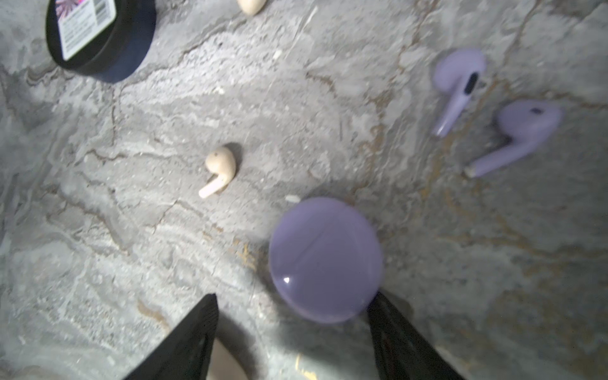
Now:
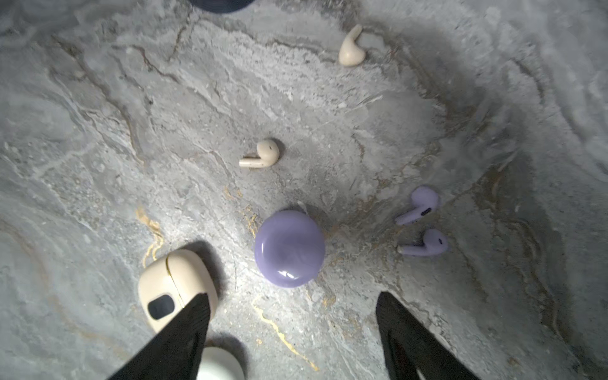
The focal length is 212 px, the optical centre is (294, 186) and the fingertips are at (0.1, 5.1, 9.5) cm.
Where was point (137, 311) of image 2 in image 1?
out of view
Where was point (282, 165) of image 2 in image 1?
[247, 166]
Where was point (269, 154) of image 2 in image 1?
[218, 161]
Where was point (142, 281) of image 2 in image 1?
out of view
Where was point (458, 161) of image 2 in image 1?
out of view
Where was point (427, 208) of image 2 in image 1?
[469, 77]
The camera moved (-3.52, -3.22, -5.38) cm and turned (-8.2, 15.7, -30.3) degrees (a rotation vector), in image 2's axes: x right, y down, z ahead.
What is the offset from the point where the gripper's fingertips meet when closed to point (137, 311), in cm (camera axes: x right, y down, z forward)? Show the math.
Same point in image 1: out of view, so can't triangulate
Depth ≈ 16.3 cm
Right of the camera ≈ -12.1 cm
Down from the camera ≈ 9.0 cm
From the fingertips = (right, down, depth) - fingertips = (-12.1, 9.0, 16.3) - (0.1, 5.1, 9.5) = (-12.2, 3.9, 6.8) cm
Would the fingertips close on that exact spot? no
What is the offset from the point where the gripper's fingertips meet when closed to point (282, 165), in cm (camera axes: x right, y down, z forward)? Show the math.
Same point in image 1: (247, 166)
Lens distortion: small
Without the rotation = (247, 166) rotated by (8.2, -15.7, 30.3) degrees = (209, 92)
Disparity in x = 209 - 282 = -73 px
Pixels from centre = 209 - 294 = -85 px
Depth = (focal length · move right - pixels from centre · move ahead) / disparity = (212 · (-3.52) - (-85) · (-5.38)) / (-73) = (-746.24 - 457.3) / (-73) = -1203.54 / (-73) = 16.5 cm
Right of the camera = (x - centre x) · depth / focal length = (282 - 294) · 16.5 / 212 = -0.9 cm
Down from the camera = (y - centre y) · depth / focal length = (165 - 186) · 16.5 / 212 = -1.6 cm
From the fingertips = (right, down, depth) - fingertips = (-0.9, -1.6, 16.5) - (0.1, 5.1, 9.5) = (-1.0, -6.7, 7.0) cm
Would the fingertips close on that exact spot? no
